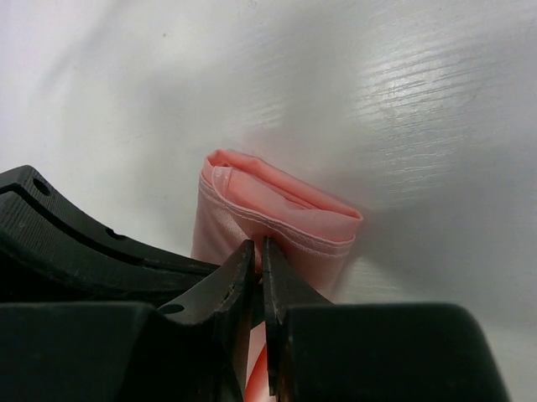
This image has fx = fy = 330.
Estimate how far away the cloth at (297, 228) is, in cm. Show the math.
Real size: about 7.4 cm
Opposite edges: (198, 200), (351, 244)
Size in pixels = sqrt((351 - 198)^2 + (244 - 200)^2) = 159 px
Depth = focal length * real size / size in pixels = 330 * 7.4 / 159 = 15.4 cm
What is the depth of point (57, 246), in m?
0.104
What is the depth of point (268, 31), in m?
0.138
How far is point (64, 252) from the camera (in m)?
0.105
